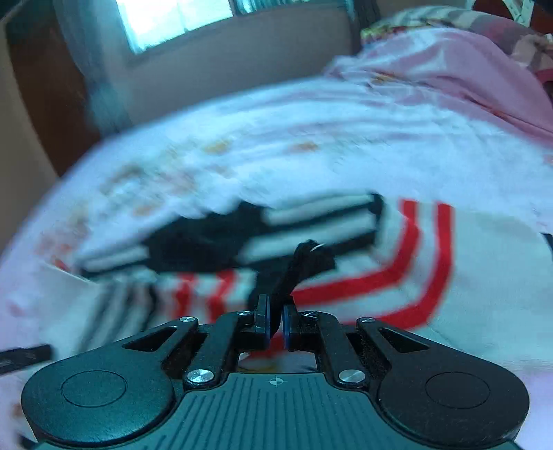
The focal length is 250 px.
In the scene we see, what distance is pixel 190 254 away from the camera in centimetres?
26.5

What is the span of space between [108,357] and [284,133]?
0.48 meters

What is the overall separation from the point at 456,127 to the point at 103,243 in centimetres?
62.8

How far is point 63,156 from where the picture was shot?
1759 millimetres

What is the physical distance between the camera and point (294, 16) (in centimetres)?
121.4

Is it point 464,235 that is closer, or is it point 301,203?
point 464,235

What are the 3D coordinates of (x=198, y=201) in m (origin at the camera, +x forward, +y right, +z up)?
(0.350, -0.107, 0.052)

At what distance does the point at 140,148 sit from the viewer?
725 millimetres

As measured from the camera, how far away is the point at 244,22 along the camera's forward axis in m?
1.24

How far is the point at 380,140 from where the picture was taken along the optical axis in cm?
36.1

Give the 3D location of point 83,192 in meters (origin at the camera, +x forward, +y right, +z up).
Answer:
(0.591, -0.555, 0.134)

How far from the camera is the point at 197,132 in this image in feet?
2.12

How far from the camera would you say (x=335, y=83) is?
0.76 meters

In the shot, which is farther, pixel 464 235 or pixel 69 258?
pixel 69 258

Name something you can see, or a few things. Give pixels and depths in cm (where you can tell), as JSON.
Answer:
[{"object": "striped garment", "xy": [484, 277], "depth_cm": 16.3}, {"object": "window", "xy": [172, 20]}, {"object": "rumpled pink blanket", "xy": [449, 69], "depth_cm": 38.9}]

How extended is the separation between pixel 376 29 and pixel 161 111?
153.0cm

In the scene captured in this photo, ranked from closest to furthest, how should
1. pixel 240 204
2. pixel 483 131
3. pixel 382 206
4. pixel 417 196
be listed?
1. pixel 382 206
2. pixel 417 196
3. pixel 240 204
4. pixel 483 131

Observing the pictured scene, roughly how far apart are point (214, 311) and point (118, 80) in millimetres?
2076
